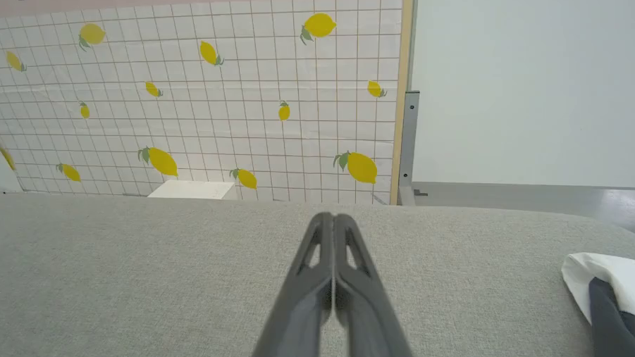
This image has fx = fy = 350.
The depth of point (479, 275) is 31.3 cm.
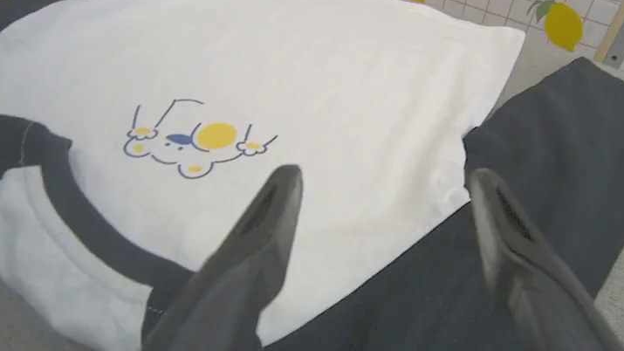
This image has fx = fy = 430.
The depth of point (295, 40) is 35.2 cm.
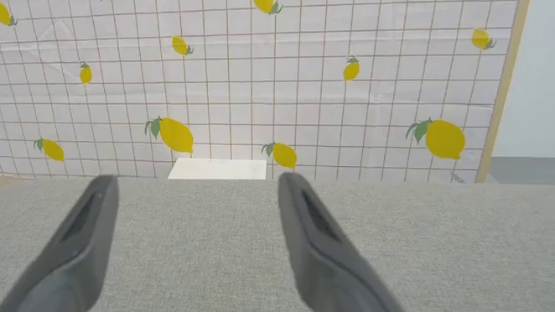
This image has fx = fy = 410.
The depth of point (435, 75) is 93.5 cm.
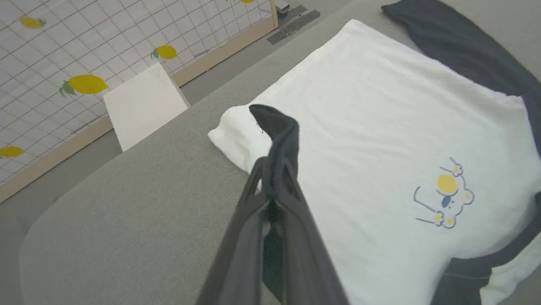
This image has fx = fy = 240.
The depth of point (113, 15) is 63.7 cm.
